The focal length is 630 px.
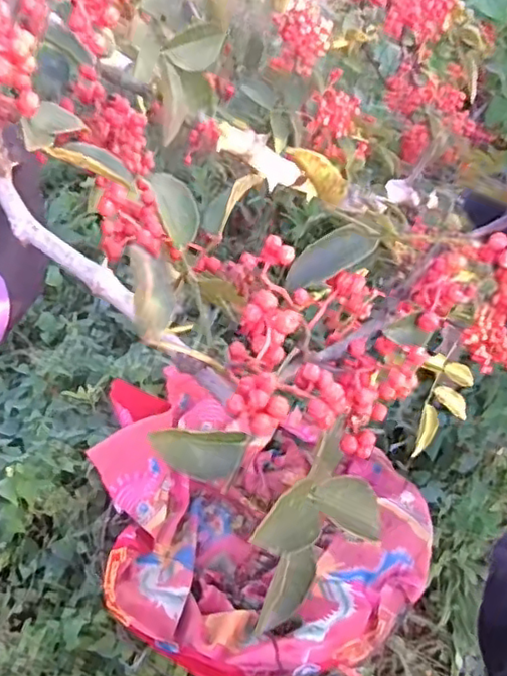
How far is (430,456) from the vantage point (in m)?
1.436

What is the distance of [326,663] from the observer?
98.7 cm

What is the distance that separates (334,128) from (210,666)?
84.3 centimetres

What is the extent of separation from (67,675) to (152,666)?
0.152 metres

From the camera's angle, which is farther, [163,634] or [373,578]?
[373,578]

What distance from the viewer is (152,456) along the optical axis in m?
1.268

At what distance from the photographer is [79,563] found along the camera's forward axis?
116.8cm

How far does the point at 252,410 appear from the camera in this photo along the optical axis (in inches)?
7.01

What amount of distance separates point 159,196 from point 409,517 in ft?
3.900

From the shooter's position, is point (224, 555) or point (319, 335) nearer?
point (319, 335)

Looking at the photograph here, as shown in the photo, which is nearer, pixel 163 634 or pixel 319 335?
pixel 319 335

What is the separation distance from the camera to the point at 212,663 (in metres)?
0.985

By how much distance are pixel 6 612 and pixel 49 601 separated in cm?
11.1

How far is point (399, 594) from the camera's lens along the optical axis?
1.090 m

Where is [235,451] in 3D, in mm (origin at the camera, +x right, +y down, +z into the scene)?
(-6, 38, 205)

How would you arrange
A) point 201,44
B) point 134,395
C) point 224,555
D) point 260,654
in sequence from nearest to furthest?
point 201,44 < point 260,654 < point 224,555 < point 134,395

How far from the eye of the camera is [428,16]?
1.813 ft

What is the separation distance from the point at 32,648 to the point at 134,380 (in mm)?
618

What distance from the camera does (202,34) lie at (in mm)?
279

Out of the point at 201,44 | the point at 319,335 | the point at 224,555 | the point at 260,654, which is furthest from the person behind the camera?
the point at 224,555

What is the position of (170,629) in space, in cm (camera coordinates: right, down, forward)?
(-14.6, 51.4, 105.4)

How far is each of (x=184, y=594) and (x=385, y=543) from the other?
0.414m

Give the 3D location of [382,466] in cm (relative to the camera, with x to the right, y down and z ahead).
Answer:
(28.1, 28.2, 135.7)
